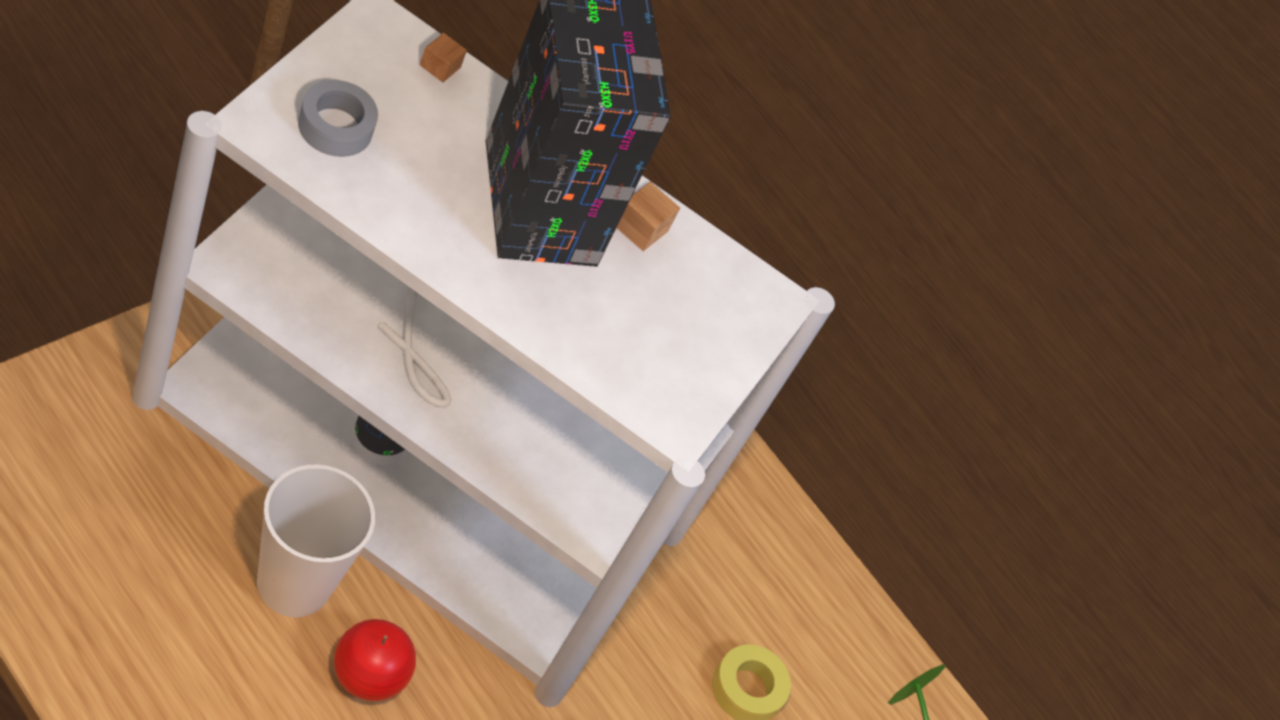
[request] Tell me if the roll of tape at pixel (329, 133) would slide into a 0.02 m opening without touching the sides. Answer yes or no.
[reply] no
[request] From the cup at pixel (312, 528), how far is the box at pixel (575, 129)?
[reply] roughly 0.44 m
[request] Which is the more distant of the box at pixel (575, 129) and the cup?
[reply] the cup
